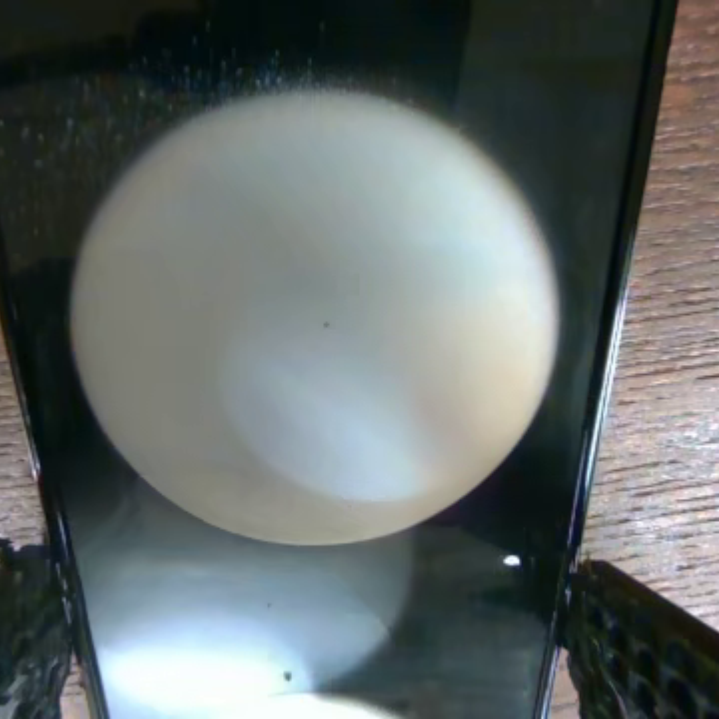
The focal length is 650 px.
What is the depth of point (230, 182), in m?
0.073
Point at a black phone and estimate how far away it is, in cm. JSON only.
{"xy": [400, 622], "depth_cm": 9.8}
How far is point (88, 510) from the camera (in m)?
0.090
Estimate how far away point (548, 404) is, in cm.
8.7
